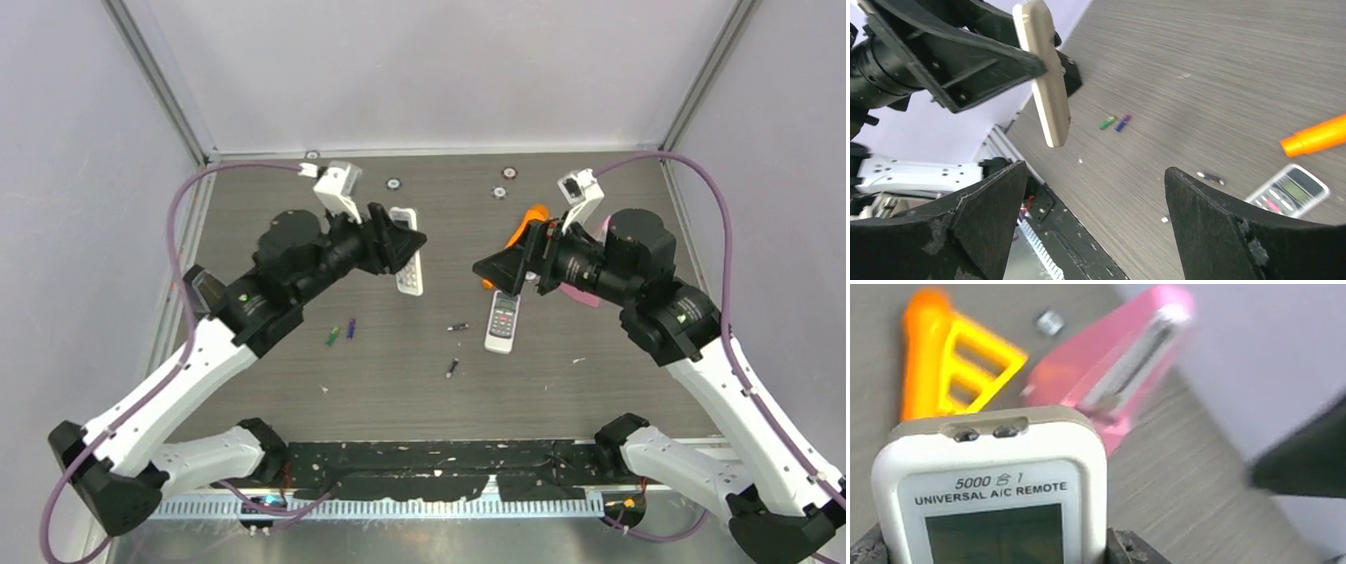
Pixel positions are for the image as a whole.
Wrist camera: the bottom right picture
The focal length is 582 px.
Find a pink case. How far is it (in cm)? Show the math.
Location: (1115, 365)
Edges: (1081, 329), (1159, 381)
Size in pixels = sqrt((1159 - 1081)^2 + (381 - 329)^2) = 94 px
Actual size: about 9.1 cm
Depth = focal length * actual size / size in pixels = 582 * 9.1 / 94 = 56.3 cm
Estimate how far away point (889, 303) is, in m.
0.61
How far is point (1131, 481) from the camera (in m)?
0.65
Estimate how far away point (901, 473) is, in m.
0.12
